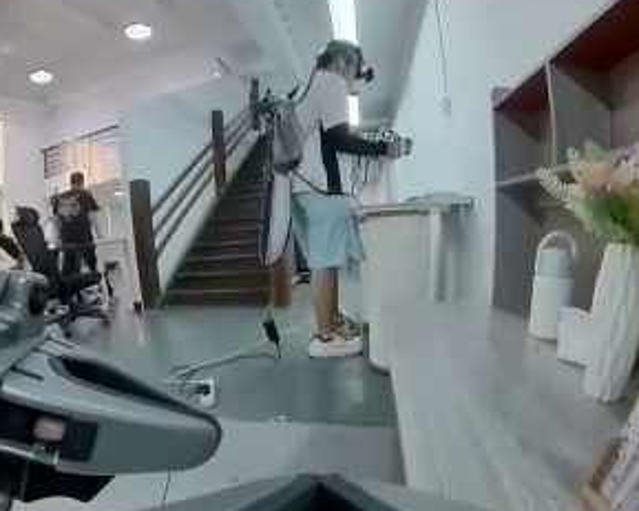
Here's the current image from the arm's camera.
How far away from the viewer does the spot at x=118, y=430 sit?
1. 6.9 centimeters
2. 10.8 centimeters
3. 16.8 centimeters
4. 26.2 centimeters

2. 10.8 centimeters

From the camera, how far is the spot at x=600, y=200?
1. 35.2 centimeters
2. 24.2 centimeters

1. 35.2 centimeters

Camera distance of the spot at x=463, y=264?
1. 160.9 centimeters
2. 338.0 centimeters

1. 160.9 centimeters

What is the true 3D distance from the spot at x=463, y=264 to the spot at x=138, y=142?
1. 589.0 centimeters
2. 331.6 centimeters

2. 331.6 centimeters

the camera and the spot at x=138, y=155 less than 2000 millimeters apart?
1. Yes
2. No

2. No

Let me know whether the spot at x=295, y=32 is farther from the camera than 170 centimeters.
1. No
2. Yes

2. Yes

